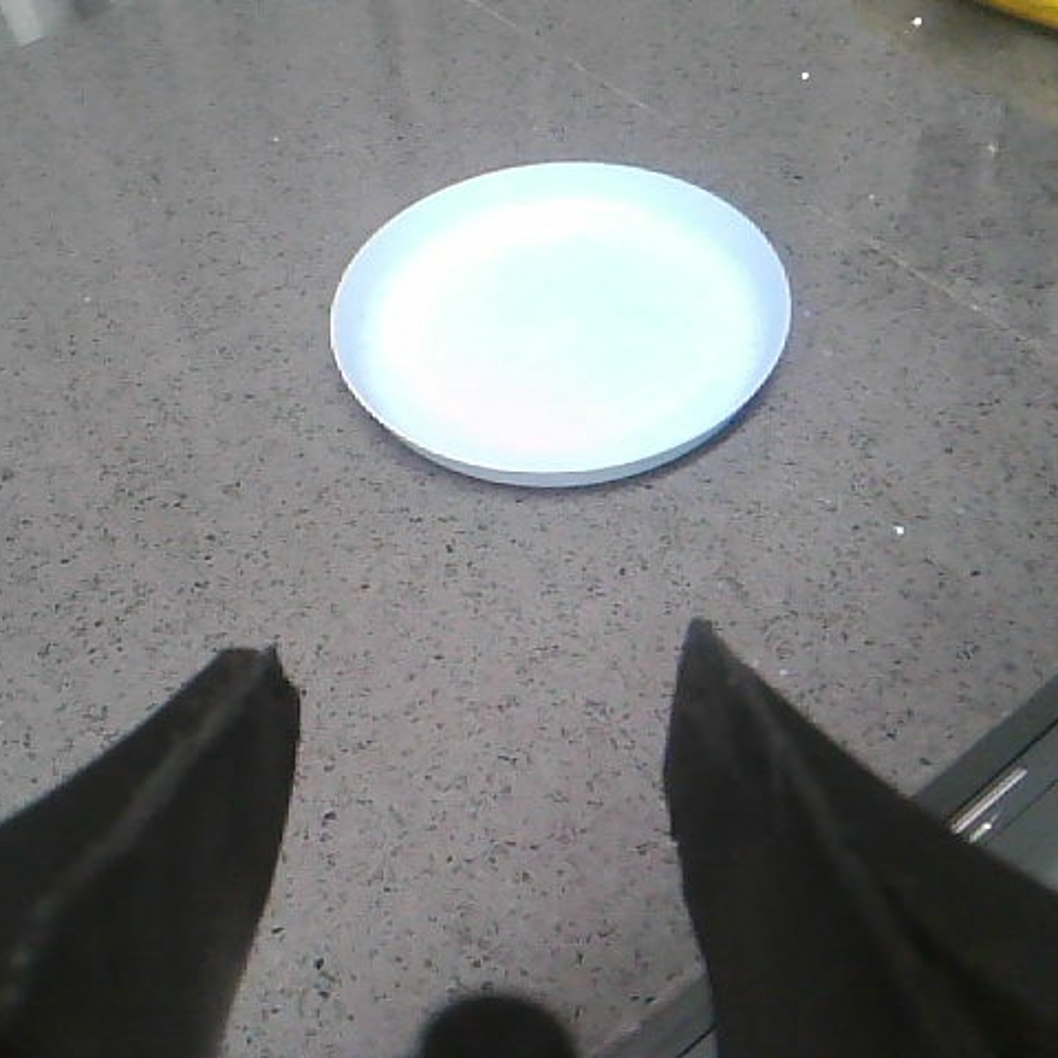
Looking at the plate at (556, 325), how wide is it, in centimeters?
~18 cm
